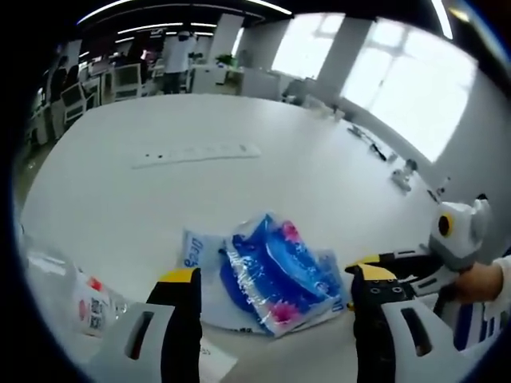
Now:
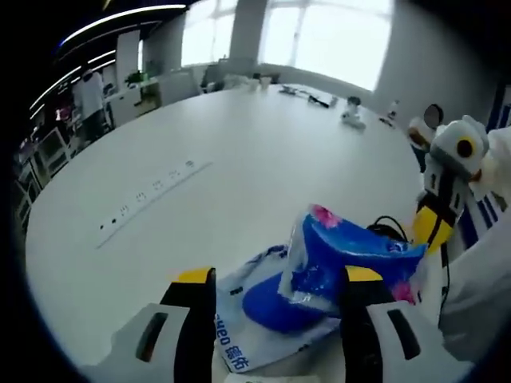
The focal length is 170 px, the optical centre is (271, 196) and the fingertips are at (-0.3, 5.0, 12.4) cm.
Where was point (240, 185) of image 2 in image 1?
[276, 184]
